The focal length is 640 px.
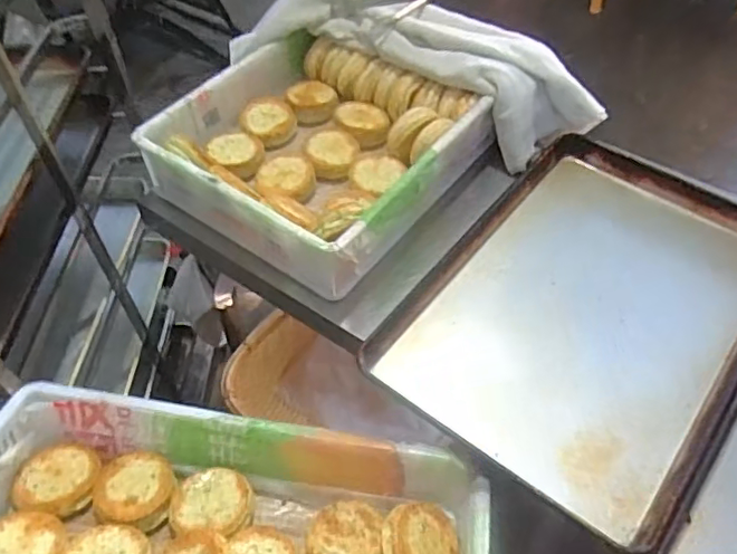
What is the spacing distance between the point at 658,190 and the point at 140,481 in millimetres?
893

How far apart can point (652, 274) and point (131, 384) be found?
954mm

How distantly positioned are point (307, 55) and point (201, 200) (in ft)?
1.366

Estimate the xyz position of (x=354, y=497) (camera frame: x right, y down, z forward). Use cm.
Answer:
(-1.8, 28.2, 82.1)

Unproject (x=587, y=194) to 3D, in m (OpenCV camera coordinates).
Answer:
(0.342, -0.128, 1.002)

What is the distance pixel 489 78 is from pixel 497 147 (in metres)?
0.123

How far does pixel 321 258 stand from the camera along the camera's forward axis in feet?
2.889

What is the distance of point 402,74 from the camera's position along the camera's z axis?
1.119 metres

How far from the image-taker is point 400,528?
2.403ft

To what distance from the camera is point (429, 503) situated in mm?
781

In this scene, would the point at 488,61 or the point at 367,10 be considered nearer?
the point at 488,61

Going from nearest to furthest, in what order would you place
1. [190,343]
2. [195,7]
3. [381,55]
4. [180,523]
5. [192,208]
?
[180,523] → [192,208] → [381,55] → [190,343] → [195,7]

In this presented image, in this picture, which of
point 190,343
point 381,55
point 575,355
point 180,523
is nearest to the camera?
point 180,523

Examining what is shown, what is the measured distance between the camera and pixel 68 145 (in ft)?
3.575

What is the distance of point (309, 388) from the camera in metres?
1.467

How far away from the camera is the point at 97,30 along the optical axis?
1023mm

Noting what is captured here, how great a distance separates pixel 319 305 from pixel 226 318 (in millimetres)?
495

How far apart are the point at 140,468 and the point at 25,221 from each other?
379mm

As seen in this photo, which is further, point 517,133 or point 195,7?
point 195,7

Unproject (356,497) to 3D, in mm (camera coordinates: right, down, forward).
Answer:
(-15, 281, 820)

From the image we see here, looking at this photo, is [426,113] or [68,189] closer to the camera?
[68,189]

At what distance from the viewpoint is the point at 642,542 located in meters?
0.695

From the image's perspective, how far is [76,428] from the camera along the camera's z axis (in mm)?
832
